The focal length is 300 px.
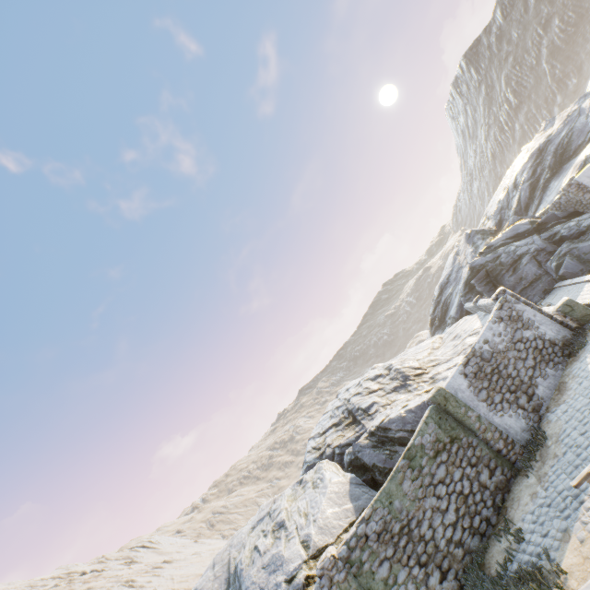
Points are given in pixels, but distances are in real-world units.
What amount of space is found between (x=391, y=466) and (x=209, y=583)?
960 cm

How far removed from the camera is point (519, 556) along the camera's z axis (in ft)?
23.7

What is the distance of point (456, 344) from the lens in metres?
18.9

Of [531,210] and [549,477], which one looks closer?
[549,477]

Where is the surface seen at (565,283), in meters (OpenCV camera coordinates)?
(15.38, -0.65, 16.77)

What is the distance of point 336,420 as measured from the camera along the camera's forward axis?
20.3 meters

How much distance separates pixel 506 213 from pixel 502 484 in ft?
92.6

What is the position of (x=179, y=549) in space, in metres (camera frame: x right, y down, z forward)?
(-21.89, 48.23, 55.81)

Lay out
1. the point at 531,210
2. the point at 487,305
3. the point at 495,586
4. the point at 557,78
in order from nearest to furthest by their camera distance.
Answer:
the point at 495,586 < the point at 487,305 < the point at 531,210 < the point at 557,78

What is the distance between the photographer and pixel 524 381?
1092 cm

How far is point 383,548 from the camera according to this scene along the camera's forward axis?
27.9ft

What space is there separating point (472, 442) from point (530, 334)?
5.28m

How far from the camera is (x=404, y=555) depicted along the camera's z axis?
8422 millimetres

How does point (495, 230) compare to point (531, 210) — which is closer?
point (531, 210)

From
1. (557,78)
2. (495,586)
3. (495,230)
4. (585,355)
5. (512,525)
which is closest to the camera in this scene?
(495,586)

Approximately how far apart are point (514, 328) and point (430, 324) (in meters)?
22.5

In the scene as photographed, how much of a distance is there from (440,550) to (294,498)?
6.85 m

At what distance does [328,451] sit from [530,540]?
10726mm

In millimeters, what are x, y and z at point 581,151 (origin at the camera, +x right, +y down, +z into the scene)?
(23045, -11541, 23750)

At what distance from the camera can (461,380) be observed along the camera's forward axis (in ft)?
36.0

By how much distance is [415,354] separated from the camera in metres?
25.6

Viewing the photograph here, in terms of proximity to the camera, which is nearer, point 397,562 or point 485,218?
point 397,562

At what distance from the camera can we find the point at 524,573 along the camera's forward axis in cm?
661
